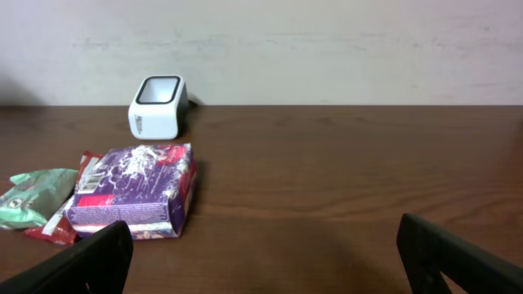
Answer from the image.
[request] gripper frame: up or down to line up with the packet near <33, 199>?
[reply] down
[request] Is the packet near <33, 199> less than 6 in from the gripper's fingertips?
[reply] no
